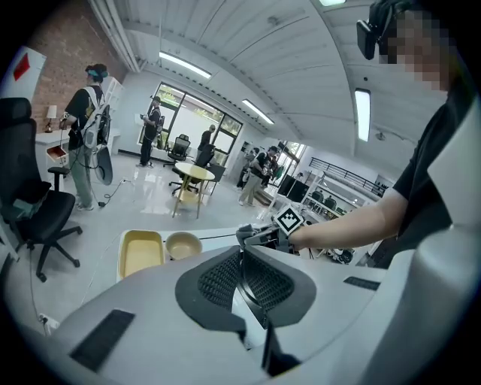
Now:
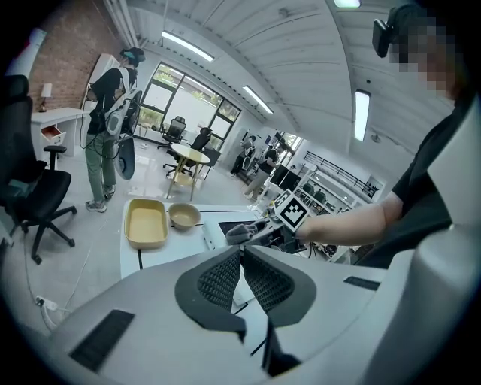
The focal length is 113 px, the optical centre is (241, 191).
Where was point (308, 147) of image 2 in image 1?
[312, 153]
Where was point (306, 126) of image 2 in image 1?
[308, 133]
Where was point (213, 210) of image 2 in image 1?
[214, 236]
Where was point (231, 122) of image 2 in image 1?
[234, 137]
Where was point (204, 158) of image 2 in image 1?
[208, 174]
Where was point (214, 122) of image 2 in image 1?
[217, 137]
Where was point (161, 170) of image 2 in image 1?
[167, 188]
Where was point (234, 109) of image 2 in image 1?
[236, 123]
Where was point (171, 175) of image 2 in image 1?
[177, 193]
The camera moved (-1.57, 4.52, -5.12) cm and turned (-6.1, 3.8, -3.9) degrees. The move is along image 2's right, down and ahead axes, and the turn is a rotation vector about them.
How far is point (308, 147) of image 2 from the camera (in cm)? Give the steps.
In image 1: (312, 153)
Lens distortion: too large to triangulate
Depth: about 523.0 cm
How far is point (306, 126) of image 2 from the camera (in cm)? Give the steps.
In image 1: (308, 133)
Lens distortion: too large to triangulate
Depth: about 342.0 cm
